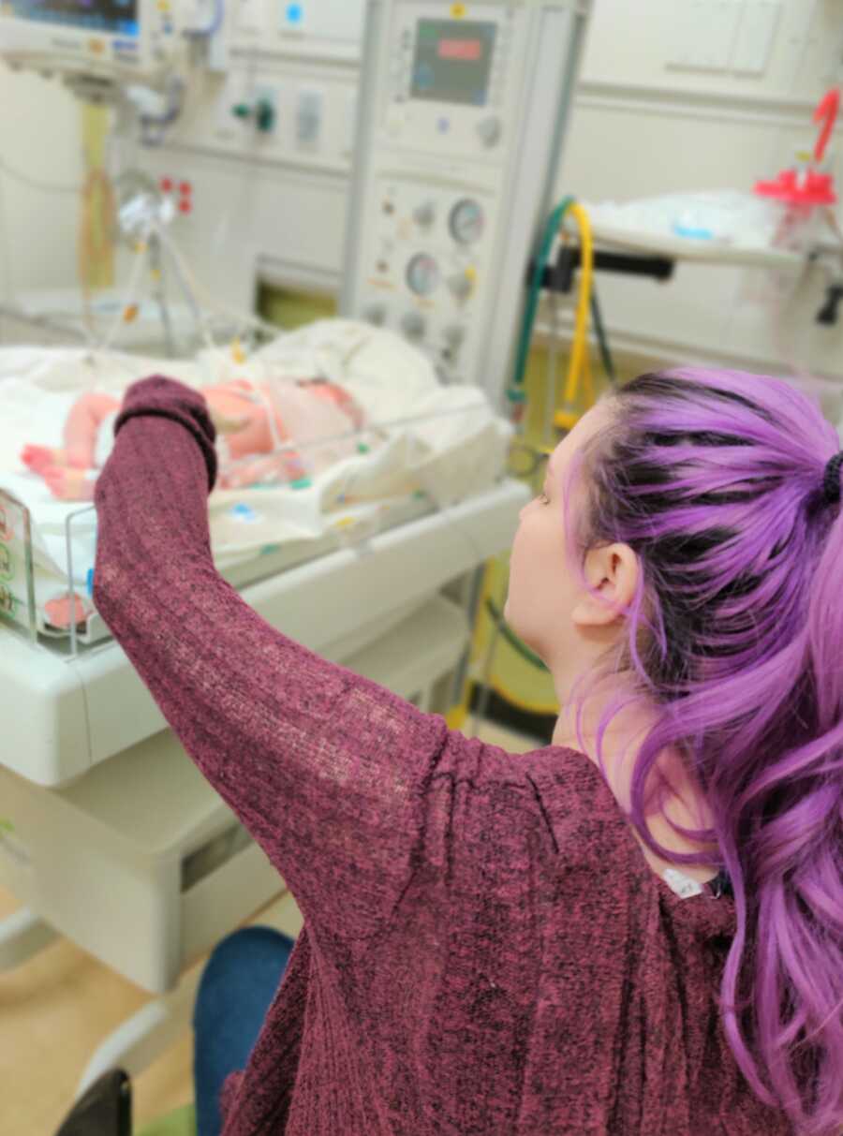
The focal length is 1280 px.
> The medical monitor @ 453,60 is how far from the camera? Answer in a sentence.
In this image, the depth of the medical monitor @ 453,60 is roughly 193 cm.
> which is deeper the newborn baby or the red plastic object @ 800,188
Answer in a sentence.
Between the newborn baby and the red plastic object @ 800,188, the more distant from the lens is the red plastic object.
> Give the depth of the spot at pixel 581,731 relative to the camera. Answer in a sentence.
The depth at the spot at pixel 581,731 is 108 cm.
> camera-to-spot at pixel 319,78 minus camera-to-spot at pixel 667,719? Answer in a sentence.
With the spot at pixel 667,719 set to zero depth, the spot at pixel 319,78 sits at 143 cm.
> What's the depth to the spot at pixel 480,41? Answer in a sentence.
In camera coordinates, the spot at pixel 480,41 has a depth of 190 cm.
